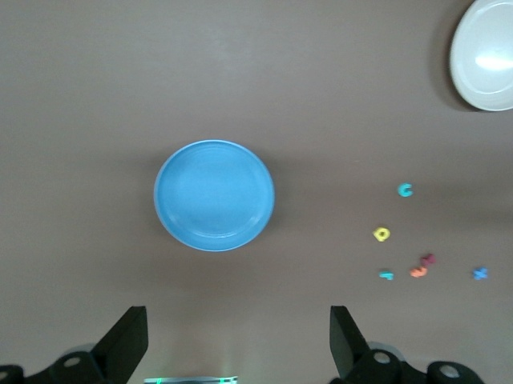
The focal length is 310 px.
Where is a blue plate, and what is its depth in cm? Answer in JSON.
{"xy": [214, 190], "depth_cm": 53.8}
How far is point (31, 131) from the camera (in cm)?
48.1
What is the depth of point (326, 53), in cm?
49.2
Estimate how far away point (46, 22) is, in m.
0.44
